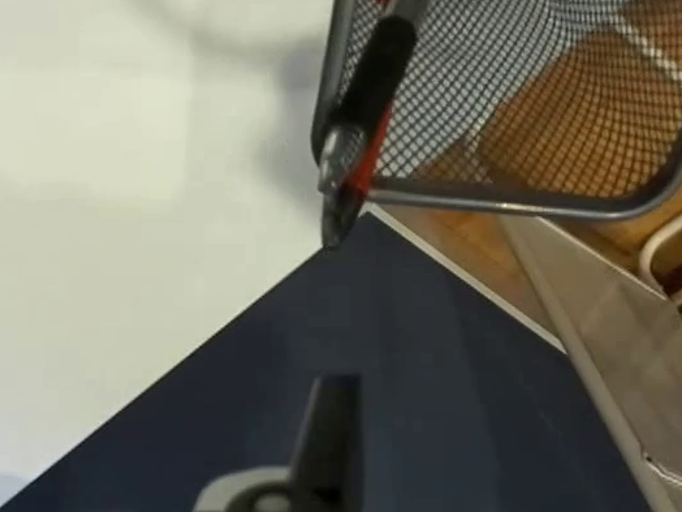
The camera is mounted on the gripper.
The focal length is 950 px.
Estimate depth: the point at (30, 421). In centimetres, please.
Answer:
45.4
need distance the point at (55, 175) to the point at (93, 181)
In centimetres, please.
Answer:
1.3
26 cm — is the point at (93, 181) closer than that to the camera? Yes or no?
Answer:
No.
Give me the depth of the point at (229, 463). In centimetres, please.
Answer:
77.3
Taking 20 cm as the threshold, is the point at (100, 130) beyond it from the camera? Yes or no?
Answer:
Yes.
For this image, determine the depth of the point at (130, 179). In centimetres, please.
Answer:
36.7
